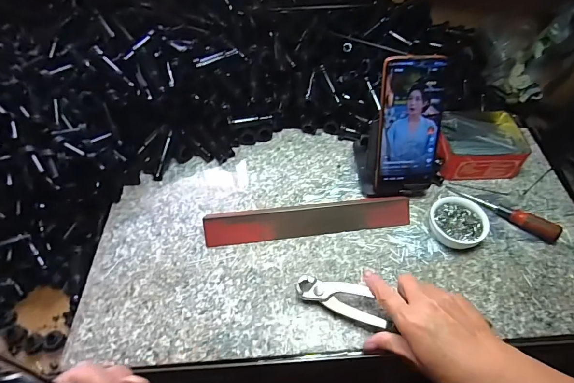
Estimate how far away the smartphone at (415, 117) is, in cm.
44.0
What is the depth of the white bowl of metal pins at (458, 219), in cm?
45.9
